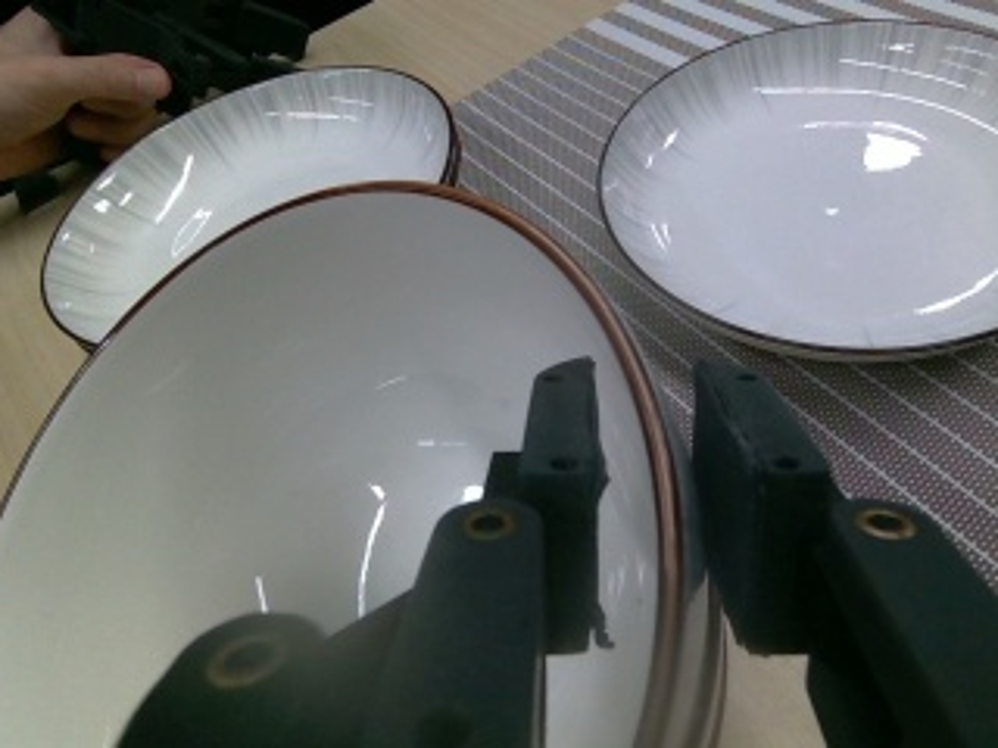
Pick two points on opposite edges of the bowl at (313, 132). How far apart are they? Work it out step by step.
Actual size ≈ 18.2 cm
Opposite edges: (44, 273), (435, 93)
Size in pixels = √((435 - 44)² + (273 - 93)²) = 430 px
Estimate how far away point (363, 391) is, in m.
0.19
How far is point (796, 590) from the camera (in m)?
0.07
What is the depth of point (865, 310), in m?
0.23
